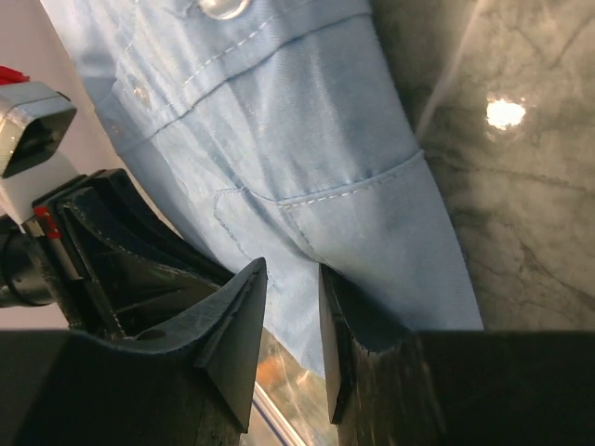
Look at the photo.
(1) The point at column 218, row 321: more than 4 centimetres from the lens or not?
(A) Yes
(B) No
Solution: (A)
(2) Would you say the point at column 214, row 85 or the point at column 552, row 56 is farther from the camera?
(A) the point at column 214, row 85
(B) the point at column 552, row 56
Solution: (A)
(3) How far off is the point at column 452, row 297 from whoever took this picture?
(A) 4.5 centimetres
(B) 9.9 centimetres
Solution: (B)
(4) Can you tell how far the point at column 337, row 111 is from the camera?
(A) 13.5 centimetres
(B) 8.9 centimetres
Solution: (B)
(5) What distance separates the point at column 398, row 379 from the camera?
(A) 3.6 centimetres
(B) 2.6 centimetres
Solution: (A)
